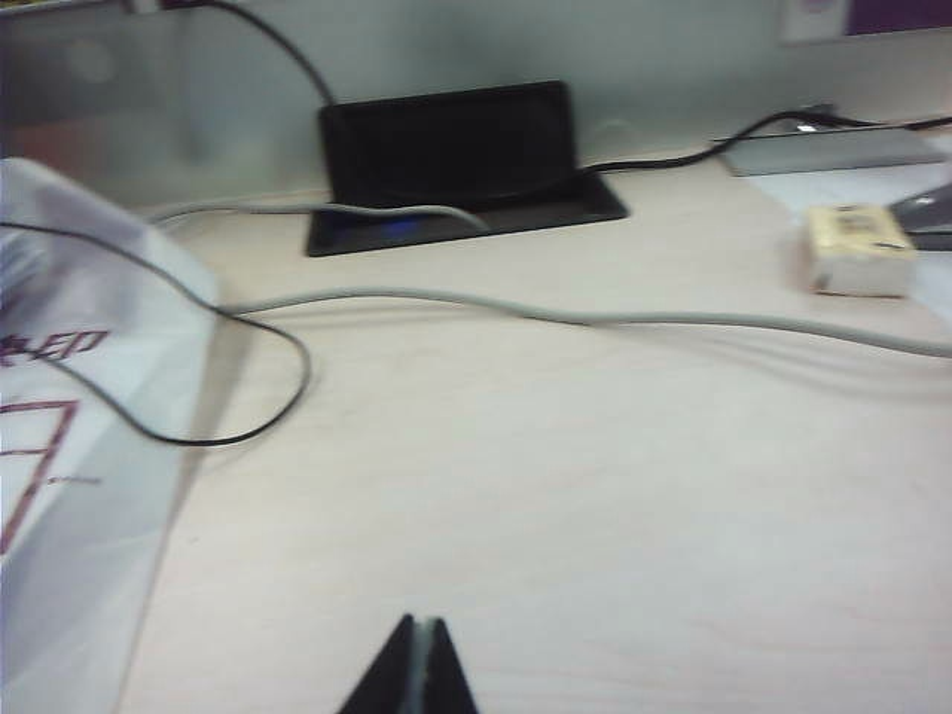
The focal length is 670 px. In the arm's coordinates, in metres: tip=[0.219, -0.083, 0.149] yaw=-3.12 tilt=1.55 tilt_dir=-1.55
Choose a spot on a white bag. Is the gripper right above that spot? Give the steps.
White bag: at (60, 448)
Where the gripper would land: below the image
Offset right in the image ≈ -0.204 m
Offset up in the image ≈ 0.186 m
Image right, in the arm's axes = (cos(yaw), sin(yaw)) = (cos(-3.12), sin(-3.12)) = (-1.000, -0.022)
Image up, in the arm's axes = (-sin(yaw), cos(yaw)) = (0.022, -1.000)
Move = offset right × image right + offset up × image up = -0.204 × (-1.000, -0.022) + 0.186 × (0.022, -1.000) = (0.208, -0.182) m
New position = tip + move = (0.219, -0.083) + (0.208, -0.182) = (0.427, -0.265) m
Distance to move = √(0.208² + (-0.182)²) = 0.276 m
Lined up (within 0.02 m)? 0.276 ≥ 0.02, so no
